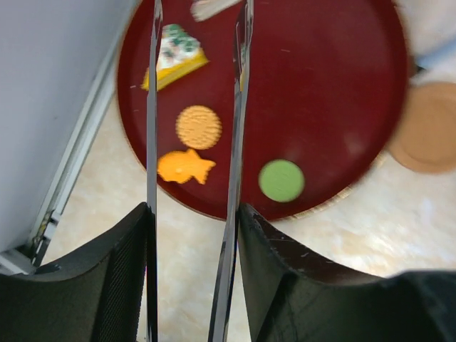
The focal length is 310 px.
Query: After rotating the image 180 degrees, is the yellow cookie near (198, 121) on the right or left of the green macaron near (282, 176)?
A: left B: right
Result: B
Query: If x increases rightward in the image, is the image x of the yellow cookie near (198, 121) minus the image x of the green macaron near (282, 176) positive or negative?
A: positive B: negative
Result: B
